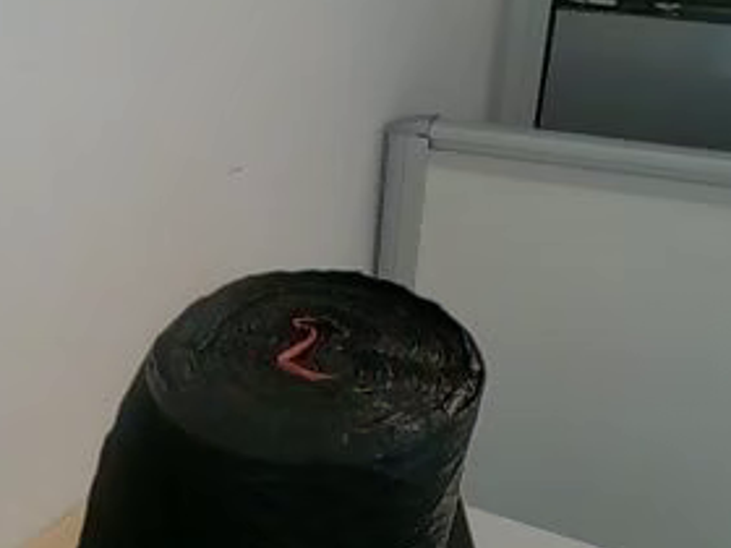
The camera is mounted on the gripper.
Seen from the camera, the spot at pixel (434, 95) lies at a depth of 90.9 cm.
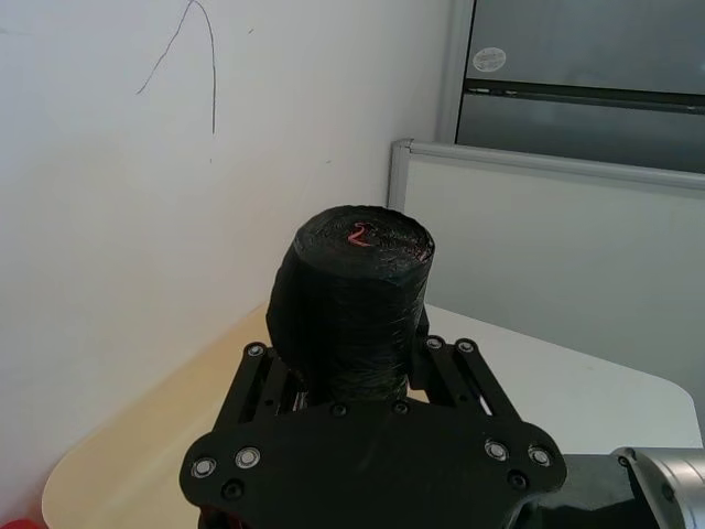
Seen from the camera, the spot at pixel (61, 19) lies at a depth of 27.8 cm.
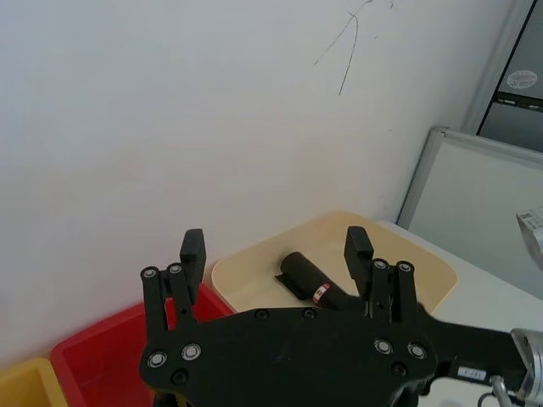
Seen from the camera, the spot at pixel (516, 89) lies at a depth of 91.2 cm.
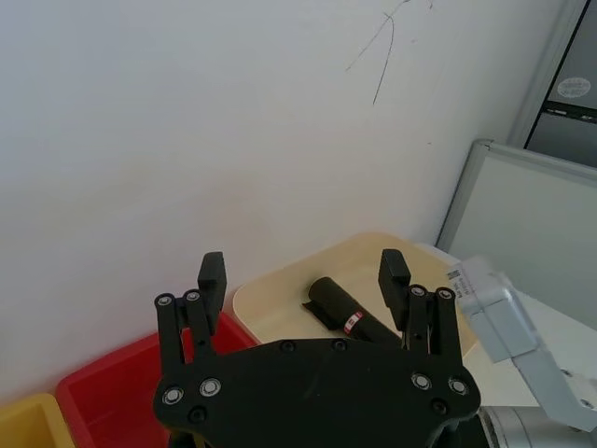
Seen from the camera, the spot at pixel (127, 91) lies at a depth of 28.6 cm.
